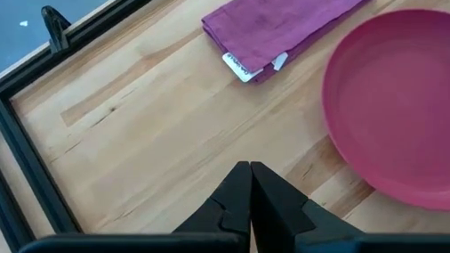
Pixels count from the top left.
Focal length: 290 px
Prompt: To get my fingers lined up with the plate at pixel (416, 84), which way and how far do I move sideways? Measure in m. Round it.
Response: Right by 0.24 m

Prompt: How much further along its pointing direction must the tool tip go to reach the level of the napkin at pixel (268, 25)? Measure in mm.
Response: 336 mm

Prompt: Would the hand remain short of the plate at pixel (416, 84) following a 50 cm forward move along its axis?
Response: No

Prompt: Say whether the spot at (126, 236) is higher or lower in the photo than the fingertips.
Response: Lower

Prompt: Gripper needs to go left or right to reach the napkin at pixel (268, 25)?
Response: Right

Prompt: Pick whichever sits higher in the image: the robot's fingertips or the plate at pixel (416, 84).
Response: The plate at pixel (416, 84)

